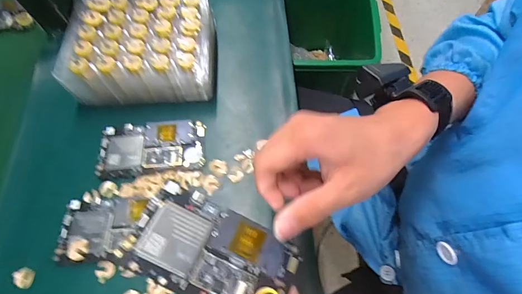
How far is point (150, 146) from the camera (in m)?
0.386
